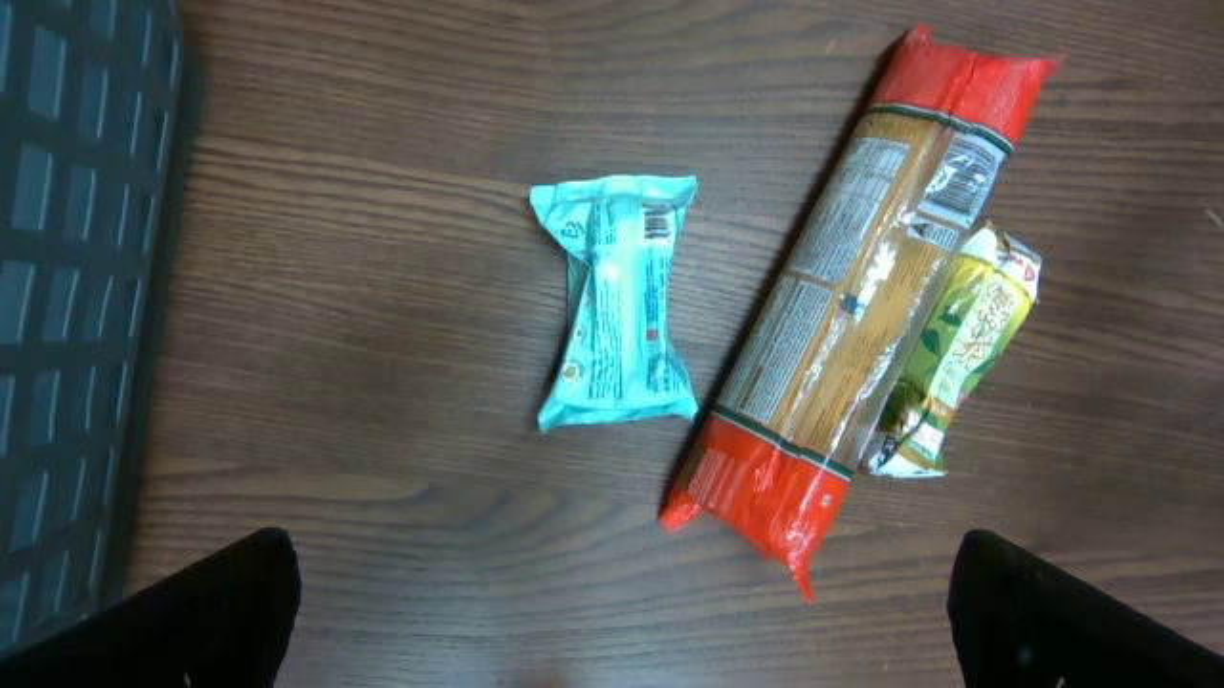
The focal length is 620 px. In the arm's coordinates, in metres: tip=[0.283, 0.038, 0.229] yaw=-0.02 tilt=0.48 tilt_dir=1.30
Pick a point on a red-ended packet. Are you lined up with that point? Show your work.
Red-ended packet: at (788, 427)
Where the gripper would land: (555, 415)
Offset right in the image ≈ 0.111 m
Offset up in the image ≈ -0.004 m
Image right, in the arm's axes = (cos(yaw), sin(yaw)) = (cos(-0.02), sin(-0.02)) = (1.000, -0.020)
Image up, in the arm's axes = (-sin(yaw), cos(yaw)) = (0.020, 1.000)
Move = offset right × image right + offset up × image up = 0.111 × (1.000, -0.020) + (-0.004) × (0.020, 1.000) = (0.111, -0.006) m
Goal = tip + move = (0.283, 0.038) + (0.111, -0.006) = (0.394, 0.032) m
Distance to move = √(0.111² + (-0.006)²) = 0.111 m
Lined up (within 0.02 m)? 0.111 ≥ 0.02, so no
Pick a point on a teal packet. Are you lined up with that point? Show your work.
Teal packet: at (614, 216)
Where the gripper would land: (555, 415)
Offset right in the image ≈ 0.027 m
Offset up in the image ≈ 0.098 m
Image right, in the arm's axes = (cos(yaw), sin(yaw)) = (cos(-0.02), sin(-0.02)) = (1.000, -0.020)
Image up, in the arm's axes = (-sin(yaw), cos(yaw)) = (0.020, 1.000)
Move = offset right × image right + offset up × image up = 0.027 × (1.000, -0.020) + 0.098 × (0.020, 1.000) = (0.029, 0.097) m
Goal = tip + move = (0.283, 0.038) + (0.029, 0.097) = (0.312, 0.135) m
Distance to move = √(0.029² + 0.097²) = 0.101 m
Lined up (within 0.02 m)? 0.101 ≥ 0.02, so no
